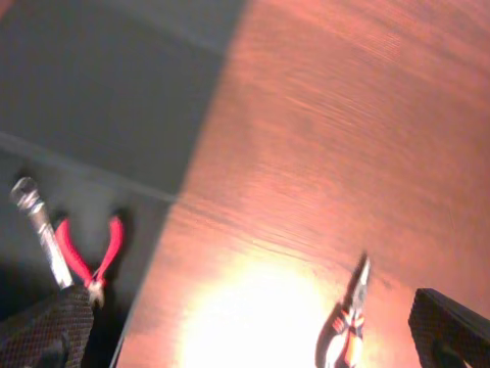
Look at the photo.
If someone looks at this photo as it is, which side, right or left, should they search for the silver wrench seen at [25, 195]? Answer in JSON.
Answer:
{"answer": "left"}
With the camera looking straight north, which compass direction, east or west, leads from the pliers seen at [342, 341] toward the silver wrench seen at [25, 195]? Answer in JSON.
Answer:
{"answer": "west"}
